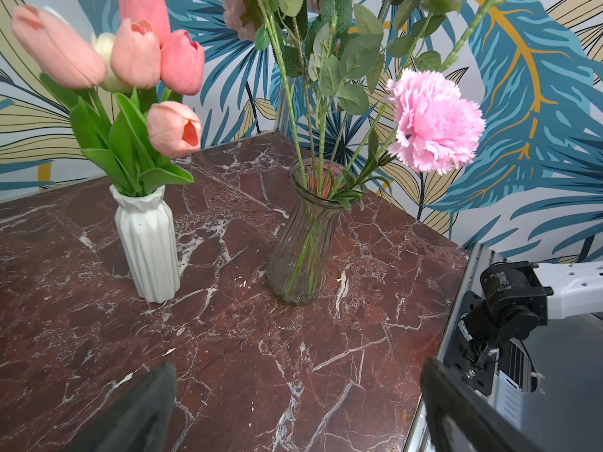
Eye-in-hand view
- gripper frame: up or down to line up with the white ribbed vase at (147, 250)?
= down
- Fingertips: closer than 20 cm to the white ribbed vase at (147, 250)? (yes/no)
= no
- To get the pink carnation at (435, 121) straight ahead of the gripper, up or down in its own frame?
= up
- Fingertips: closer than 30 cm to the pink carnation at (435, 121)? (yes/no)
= yes
